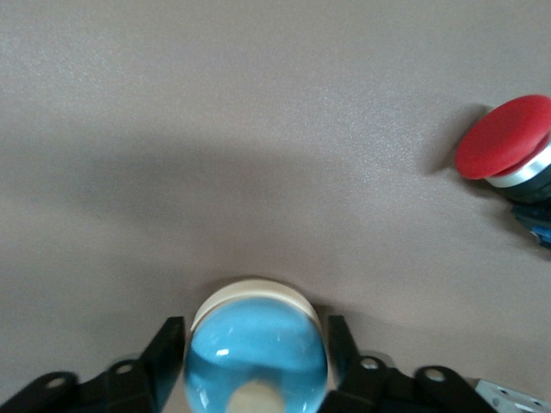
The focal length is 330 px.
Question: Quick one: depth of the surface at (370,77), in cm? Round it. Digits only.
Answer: 14

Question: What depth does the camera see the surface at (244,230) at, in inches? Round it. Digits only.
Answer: 6

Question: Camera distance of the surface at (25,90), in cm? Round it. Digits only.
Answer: 15

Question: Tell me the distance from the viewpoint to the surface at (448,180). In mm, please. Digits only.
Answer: 150

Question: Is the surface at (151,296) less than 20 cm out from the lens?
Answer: Yes.

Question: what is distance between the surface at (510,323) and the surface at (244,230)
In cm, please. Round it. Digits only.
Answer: 14

